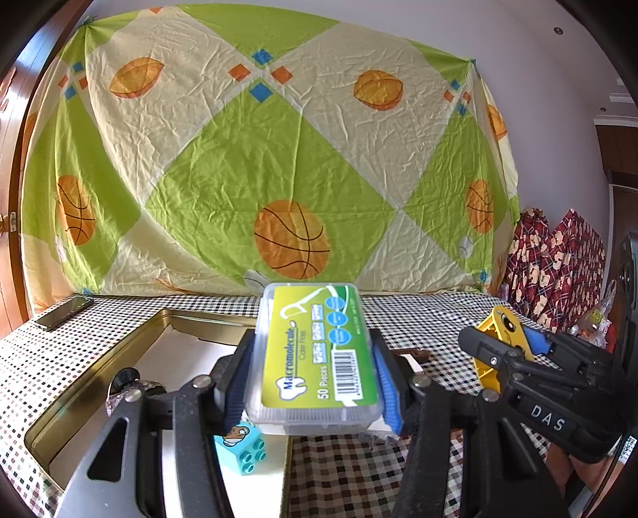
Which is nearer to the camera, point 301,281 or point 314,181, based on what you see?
point 314,181

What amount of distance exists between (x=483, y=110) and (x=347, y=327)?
87.4 centimetres

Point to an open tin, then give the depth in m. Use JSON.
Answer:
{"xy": [120, 359], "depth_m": 0.195}

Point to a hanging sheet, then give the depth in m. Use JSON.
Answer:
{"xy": [259, 159], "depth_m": 0.420}

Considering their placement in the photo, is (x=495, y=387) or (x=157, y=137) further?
(x=157, y=137)

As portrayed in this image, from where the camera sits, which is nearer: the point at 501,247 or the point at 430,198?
the point at 430,198

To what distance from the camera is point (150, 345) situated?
260mm

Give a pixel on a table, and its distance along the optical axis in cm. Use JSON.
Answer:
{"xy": [399, 311], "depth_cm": 48.7}

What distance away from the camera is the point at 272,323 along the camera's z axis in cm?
10.8

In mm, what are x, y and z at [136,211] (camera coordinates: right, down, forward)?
(-365, -127, 399)

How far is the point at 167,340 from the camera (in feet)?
0.930

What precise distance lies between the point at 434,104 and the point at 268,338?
0.696m

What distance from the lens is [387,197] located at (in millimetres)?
502

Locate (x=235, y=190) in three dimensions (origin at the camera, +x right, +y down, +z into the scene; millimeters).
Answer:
(-143, -154, 426)

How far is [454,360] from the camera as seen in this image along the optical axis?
0.303 metres

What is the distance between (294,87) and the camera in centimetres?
39.7

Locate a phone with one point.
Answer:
[64,313]

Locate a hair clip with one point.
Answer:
(128, 389)

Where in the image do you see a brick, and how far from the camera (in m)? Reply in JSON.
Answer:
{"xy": [241, 446], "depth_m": 0.131}

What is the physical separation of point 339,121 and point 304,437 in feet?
1.748

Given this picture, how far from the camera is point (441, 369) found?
0.284 m

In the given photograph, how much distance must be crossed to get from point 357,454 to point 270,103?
55.6cm

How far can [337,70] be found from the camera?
40.4 centimetres
